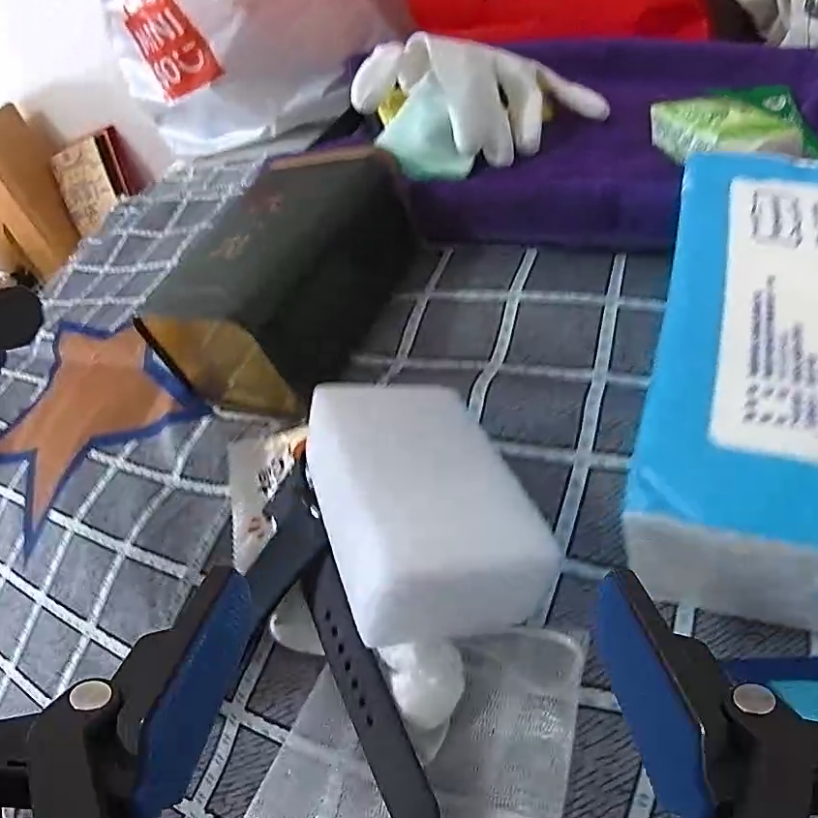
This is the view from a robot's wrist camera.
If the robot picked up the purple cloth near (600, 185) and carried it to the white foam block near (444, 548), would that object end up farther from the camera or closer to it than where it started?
closer
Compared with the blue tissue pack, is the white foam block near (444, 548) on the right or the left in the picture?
left
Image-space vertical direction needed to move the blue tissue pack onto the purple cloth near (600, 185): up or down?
up
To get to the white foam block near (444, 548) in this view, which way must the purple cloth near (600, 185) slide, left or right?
left
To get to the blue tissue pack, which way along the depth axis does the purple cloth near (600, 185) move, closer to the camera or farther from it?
closer
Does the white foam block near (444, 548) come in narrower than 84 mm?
yep
